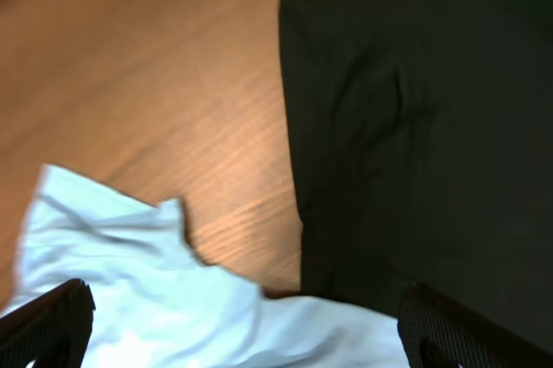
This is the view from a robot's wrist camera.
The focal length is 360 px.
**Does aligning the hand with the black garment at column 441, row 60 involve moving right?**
Yes.

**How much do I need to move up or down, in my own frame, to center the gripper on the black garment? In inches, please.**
Jog 0.6 inches up.

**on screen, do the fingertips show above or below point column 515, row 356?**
In the picture, the fingertips are above point column 515, row 356.

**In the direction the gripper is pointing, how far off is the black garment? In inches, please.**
13.7 inches in the pointing direction.

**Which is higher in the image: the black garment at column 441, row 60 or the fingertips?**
In the image, the black garment at column 441, row 60 appears higher than the fingertips.

